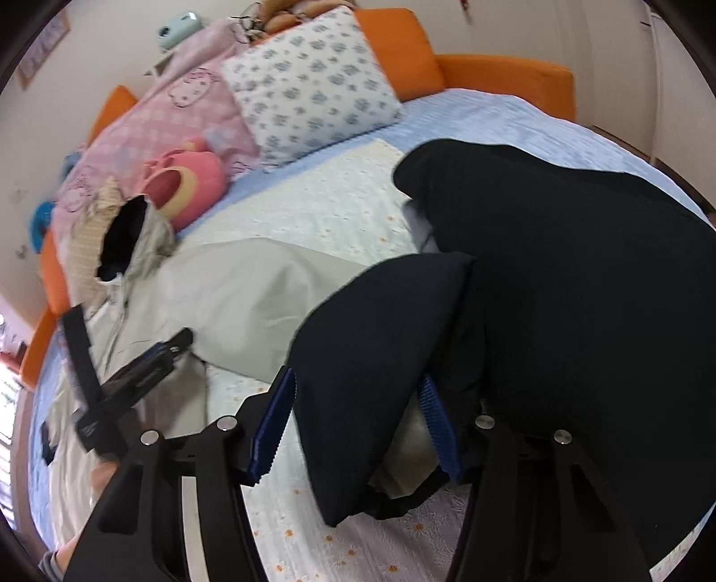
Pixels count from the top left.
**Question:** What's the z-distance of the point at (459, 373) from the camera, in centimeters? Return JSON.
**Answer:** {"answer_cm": 11.8}

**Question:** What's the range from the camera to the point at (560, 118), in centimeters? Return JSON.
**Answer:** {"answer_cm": 38.0}

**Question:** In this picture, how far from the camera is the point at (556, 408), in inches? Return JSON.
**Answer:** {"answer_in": 2.9}

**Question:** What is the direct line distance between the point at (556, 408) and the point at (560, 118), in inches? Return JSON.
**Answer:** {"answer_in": 25.5}

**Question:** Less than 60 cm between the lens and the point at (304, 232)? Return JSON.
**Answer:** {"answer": true}

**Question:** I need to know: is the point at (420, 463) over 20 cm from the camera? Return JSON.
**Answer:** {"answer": false}

